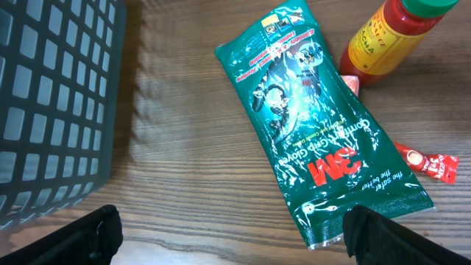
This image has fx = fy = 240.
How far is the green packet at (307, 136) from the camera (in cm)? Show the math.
True size ≈ 12.7 cm
Opposite edges: (269, 161), (361, 103)
Size in pixels = sqrt((361 - 269)^2 + (161 - 103)^2) = 109 px
Depth = focal length * true size / size in pixels = 240 * 12.7 / 109 = 28.0 cm
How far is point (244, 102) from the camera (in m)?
0.33
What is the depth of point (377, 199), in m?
0.26
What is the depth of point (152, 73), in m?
0.37
